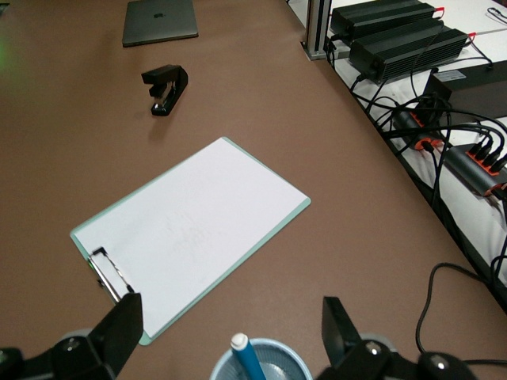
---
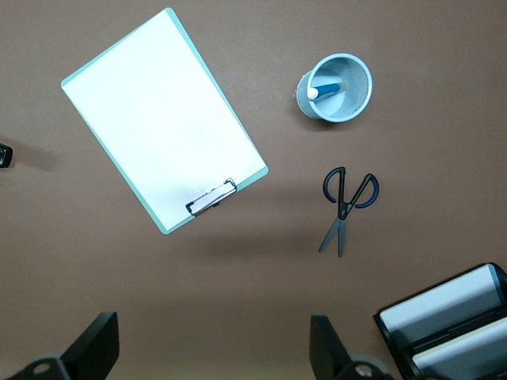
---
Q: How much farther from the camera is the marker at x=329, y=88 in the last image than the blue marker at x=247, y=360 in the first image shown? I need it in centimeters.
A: 21.2 centimetres
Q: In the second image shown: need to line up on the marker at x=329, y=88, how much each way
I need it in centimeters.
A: 14.4 centimetres right, then 18.9 centimetres up
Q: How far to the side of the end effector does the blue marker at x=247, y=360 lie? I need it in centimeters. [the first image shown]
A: 0.5 centimetres right
